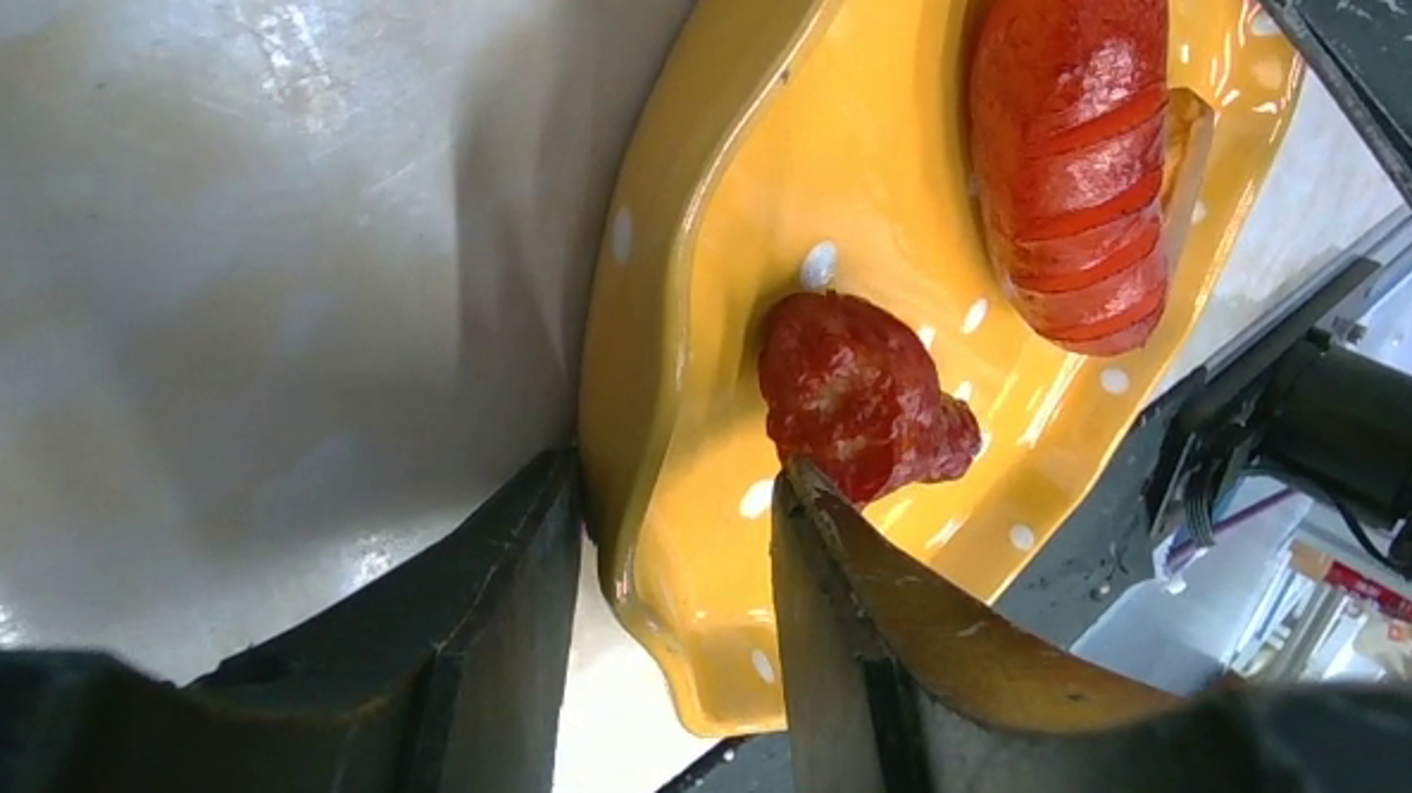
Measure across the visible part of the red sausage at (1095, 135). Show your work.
Physical size ≈ 2.8 cm
Endpoints: (975, 135), (1163, 135)
Size in the image = 1163 − 975 = 188 px
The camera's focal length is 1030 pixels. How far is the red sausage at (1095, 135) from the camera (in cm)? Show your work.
Distance from the camera = focal length × physical size / size in the image = 1030 × 2.8 / 188 = 15.3 cm
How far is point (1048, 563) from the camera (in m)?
0.344
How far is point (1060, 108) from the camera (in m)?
0.147
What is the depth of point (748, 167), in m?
0.138
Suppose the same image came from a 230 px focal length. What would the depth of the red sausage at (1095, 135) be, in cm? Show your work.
Distance from the camera = focal length × physical size / size in the image = 230 × 2.8 / 188 = 3.4 cm
